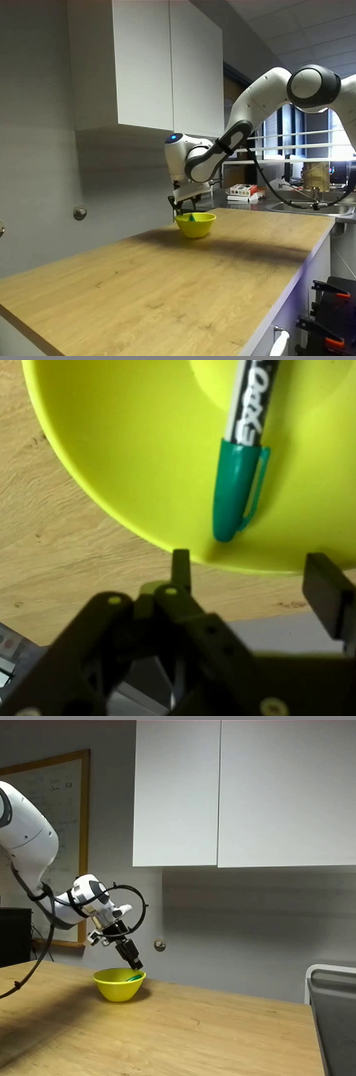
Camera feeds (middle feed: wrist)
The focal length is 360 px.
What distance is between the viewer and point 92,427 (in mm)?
164

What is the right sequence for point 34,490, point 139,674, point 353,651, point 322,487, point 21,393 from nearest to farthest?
point 353,651, point 322,487, point 21,393, point 34,490, point 139,674

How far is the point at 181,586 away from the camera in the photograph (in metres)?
0.127

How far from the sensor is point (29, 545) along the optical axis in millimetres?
389

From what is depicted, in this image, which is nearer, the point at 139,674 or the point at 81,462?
the point at 81,462

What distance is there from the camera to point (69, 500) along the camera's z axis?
312 millimetres

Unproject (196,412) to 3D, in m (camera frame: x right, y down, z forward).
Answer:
(0.010, -0.067, 0.194)

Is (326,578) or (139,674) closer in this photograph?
(326,578)

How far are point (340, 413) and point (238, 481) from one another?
6.0 centimetres

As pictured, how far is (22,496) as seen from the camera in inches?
12.72

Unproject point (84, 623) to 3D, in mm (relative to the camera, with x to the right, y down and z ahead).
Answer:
(-27, 24, 104)

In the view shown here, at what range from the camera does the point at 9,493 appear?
0.326 metres

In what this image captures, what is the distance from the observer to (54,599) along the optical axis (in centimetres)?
47.7

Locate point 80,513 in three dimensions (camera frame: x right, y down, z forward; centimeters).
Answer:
(-8.7, -2.2, 32.1)

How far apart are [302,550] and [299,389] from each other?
8.2 centimetres

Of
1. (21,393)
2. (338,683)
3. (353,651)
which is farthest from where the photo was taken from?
(21,393)

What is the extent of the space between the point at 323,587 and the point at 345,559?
26mm

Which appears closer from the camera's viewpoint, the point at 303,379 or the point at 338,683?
the point at 338,683

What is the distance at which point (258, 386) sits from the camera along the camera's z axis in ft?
0.510

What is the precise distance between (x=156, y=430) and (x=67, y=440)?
0.048 metres

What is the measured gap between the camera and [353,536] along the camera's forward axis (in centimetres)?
16.5

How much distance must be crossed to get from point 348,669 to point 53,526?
307mm

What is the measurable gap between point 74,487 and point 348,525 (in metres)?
0.211
